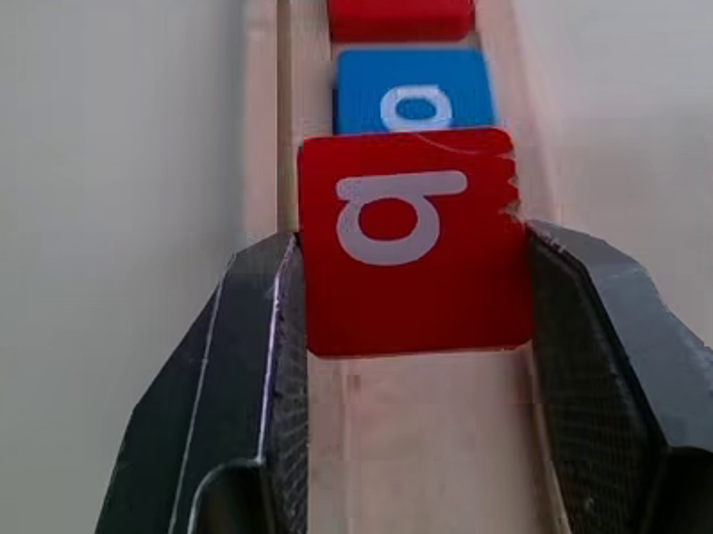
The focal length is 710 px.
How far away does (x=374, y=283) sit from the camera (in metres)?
0.095

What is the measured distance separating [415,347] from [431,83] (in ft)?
0.220

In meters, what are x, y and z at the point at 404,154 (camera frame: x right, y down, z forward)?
(0.007, -0.016, 0.099)

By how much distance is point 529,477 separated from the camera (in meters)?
0.122

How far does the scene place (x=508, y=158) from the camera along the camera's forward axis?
0.321 ft

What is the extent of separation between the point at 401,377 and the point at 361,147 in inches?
1.83

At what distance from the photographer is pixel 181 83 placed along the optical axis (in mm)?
152

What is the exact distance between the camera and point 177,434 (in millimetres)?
63

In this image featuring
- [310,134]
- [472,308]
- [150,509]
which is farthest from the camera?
[310,134]

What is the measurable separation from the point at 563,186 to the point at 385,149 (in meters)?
0.059

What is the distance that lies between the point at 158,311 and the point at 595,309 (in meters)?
0.086

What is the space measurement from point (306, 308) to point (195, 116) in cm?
7.2

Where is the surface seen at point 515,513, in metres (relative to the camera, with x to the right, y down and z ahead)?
(0.026, 0.040, 0.120)

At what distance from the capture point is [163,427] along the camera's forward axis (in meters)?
0.064

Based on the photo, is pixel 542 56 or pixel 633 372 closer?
pixel 633 372

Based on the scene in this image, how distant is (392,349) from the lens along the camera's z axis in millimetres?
94

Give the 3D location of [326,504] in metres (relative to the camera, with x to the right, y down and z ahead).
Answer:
(-0.005, 0.039, 0.119)

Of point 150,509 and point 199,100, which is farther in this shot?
point 199,100

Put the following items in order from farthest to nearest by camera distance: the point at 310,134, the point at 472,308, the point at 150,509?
the point at 310,134 → the point at 472,308 → the point at 150,509

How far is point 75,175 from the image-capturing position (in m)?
0.144

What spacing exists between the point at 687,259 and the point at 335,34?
86 mm

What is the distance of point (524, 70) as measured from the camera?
0.149 meters

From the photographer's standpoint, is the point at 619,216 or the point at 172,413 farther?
the point at 619,216
